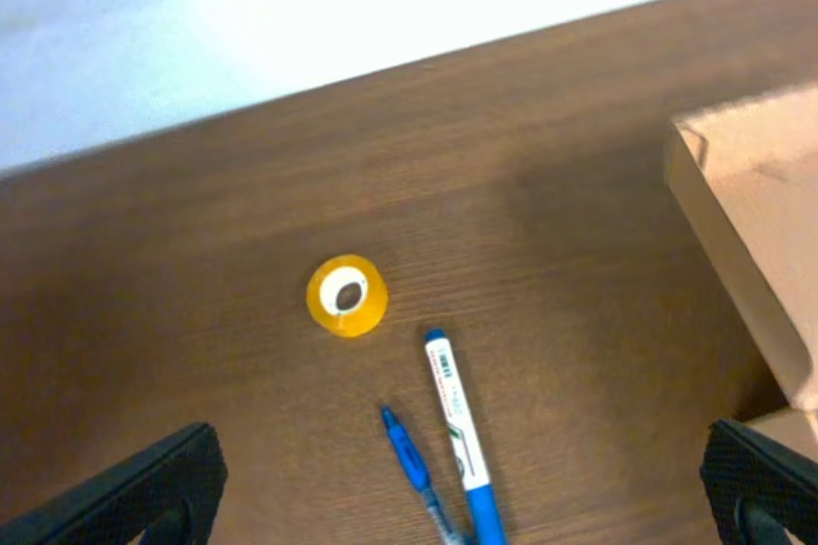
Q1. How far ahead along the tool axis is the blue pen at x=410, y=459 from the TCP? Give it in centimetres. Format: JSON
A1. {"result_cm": 15}

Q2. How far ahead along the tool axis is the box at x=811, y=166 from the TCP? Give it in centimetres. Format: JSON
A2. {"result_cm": 19}

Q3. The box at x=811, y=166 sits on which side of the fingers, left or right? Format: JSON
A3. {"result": "right"}

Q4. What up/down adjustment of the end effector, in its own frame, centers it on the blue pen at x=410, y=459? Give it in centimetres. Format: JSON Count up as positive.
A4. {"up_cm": -16}

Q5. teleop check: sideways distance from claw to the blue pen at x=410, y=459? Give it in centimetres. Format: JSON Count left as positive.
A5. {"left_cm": 4}

